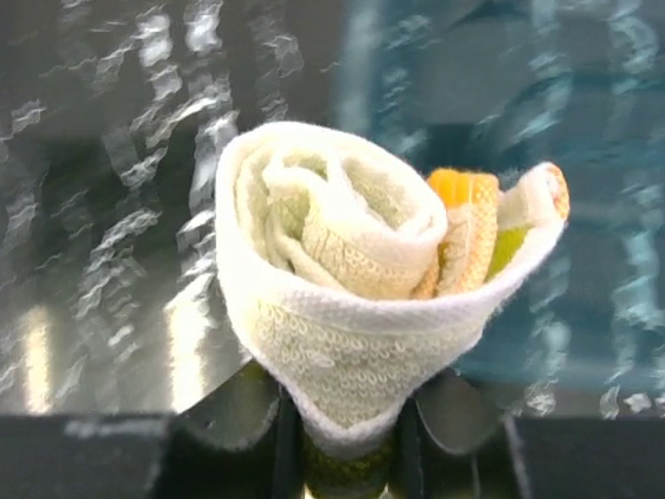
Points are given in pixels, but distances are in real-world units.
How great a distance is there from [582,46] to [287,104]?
7.44 inches

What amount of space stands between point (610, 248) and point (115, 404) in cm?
34.7

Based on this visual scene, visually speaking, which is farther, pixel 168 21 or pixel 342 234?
pixel 168 21

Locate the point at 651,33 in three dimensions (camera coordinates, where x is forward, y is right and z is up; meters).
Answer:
(0.322, 0.196, 0.133)

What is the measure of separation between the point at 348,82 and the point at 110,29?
0.542 ft

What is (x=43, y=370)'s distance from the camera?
15.25 inches

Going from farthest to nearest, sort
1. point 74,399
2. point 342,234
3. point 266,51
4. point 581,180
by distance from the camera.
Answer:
point 74,399 → point 266,51 → point 581,180 → point 342,234

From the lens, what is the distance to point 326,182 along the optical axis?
0.308 feet

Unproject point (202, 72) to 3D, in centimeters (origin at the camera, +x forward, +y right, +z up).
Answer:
(36.1, -8.5, 11.7)

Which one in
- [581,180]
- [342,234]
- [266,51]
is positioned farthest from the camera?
[266,51]

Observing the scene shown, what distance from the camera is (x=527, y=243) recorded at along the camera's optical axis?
93 mm

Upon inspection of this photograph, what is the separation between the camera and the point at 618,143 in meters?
0.329

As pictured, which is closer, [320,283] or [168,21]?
[320,283]

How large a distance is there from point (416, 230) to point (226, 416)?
0.135 ft

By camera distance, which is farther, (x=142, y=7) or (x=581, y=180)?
(x=142, y=7)

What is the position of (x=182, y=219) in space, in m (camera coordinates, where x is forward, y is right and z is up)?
(0.369, -0.101, 0.020)

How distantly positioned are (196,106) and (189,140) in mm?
23

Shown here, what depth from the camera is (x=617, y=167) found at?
1.082 feet

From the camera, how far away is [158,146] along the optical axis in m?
0.368

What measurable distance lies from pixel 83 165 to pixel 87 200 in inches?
0.93

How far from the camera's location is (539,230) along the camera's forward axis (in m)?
0.094

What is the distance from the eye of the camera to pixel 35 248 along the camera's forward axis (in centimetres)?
38.3

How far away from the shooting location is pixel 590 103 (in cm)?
32.9
